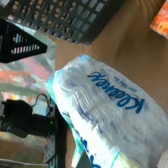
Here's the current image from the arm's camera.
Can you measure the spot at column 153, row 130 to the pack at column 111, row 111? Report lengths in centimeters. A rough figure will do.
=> 2 centimeters.
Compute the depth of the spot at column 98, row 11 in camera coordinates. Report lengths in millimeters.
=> 526 millimeters.
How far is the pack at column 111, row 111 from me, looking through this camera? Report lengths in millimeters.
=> 79 millimeters.
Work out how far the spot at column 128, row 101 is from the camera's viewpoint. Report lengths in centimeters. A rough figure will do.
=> 8 centimeters.
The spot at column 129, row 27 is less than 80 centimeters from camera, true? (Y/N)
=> Y.
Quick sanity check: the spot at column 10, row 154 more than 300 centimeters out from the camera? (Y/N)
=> N.
